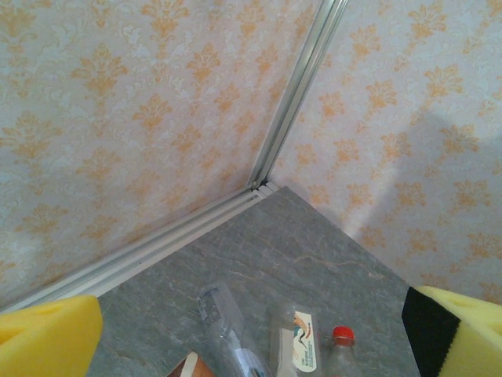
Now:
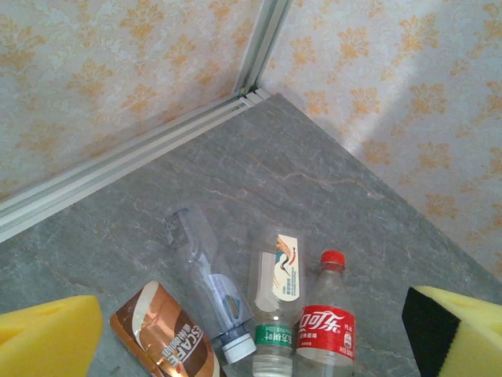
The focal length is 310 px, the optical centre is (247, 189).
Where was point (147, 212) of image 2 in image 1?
[180, 291]
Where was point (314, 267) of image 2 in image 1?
[327, 342]
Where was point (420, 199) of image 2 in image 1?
[416, 278]
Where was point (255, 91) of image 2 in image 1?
[266, 184]
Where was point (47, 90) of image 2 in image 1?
[112, 192]
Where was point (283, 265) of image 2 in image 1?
[301, 339]
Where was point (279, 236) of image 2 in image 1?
[296, 312]
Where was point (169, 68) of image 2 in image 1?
[200, 170]
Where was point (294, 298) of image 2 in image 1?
[312, 369]
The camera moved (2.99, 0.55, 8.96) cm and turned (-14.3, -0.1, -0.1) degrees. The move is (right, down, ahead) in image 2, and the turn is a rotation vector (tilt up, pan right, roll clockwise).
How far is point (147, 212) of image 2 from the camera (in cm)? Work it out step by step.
Same point in image 1: (180, 291)
Lens distortion: small
With the camera's turn undone = (180, 291) rotated by (14.3, 0.1, 0.1) degrees = (184, 210)
Disparity in x = 184 - 147 = 37 px
Pixels from centre = 184 - 247 = -63 px
Depth = (focal length · move right - pixels from centre · move ahead) / disparity = (310 · 2.99 - (-63) · 8.96) / 37 = (926.9 - (-564.48)) / 37 = 1491.38 / 37 = 40.3 cm
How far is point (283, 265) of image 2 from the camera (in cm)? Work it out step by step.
Same point in image 1: (301, 339)
Lens distortion: small
With the camera's turn undone = (301, 339) rotated by (14.3, 0.1, 0.1) degrees = (297, 252)
Disparity in x = 297 - 283 = 14 px
Pixels from centre = 297 - 247 = 50 px
Depth = (focal length · move right - pixels from centre · move ahead) / disparity = (310 · 2.99 - 50 · 8.96) / 14 = (926.9 - 448) / 14 = 478.9 / 14 = 34.2 cm
